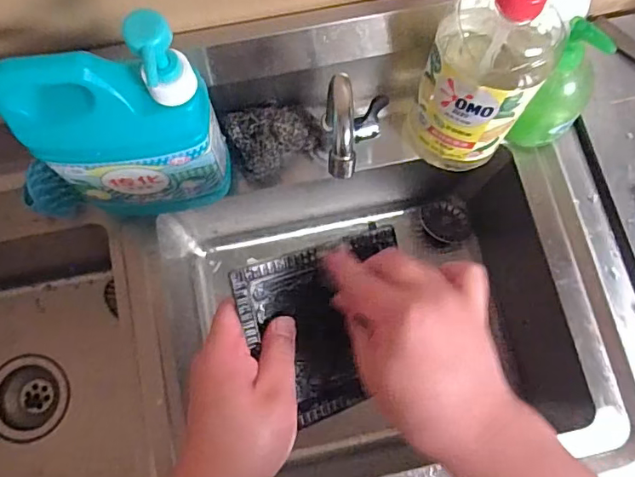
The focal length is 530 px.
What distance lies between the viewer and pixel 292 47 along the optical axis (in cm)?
50.4

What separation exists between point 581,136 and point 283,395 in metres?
0.483

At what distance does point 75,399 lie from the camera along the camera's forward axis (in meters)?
0.760

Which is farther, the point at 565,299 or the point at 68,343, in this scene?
the point at 68,343

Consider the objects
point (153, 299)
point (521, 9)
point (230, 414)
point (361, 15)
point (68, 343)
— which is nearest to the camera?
point (230, 414)

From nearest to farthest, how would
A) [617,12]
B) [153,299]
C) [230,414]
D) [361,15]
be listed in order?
[230,414], [361,15], [153,299], [617,12]

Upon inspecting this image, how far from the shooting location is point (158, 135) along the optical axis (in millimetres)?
418

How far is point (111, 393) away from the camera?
0.743m

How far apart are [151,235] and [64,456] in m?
0.395

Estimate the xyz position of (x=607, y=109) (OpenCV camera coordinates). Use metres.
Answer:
(0.339, -0.151, 0.617)

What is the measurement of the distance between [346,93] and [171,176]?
174mm

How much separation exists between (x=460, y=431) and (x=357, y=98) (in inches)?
16.50

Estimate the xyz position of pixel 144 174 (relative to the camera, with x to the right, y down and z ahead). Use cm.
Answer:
(-15.2, -5.6, 46.2)

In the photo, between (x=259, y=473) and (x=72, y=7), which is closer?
(x=259, y=473)

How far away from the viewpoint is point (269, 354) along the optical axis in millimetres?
344

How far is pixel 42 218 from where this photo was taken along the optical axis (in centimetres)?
56.2

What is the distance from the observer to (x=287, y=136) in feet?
1.848

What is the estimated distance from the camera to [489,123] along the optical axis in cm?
49.7

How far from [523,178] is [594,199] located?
0.081m

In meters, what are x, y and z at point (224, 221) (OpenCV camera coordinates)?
(-0.123, -0.023, 0.697)

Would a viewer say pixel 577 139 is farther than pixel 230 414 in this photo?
Yes

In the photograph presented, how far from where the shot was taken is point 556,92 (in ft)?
1.729
